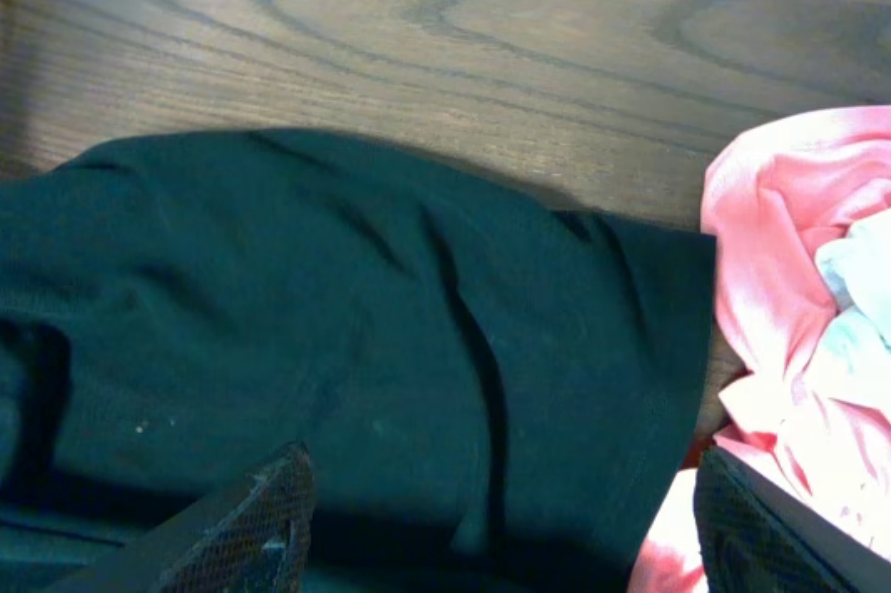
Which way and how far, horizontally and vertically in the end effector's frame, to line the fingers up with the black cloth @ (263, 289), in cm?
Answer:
12.8 to the left; 4.7 down
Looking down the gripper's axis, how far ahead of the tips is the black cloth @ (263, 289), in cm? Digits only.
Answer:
18.6
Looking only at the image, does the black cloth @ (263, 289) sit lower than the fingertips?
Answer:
no
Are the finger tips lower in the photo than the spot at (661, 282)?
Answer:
yes
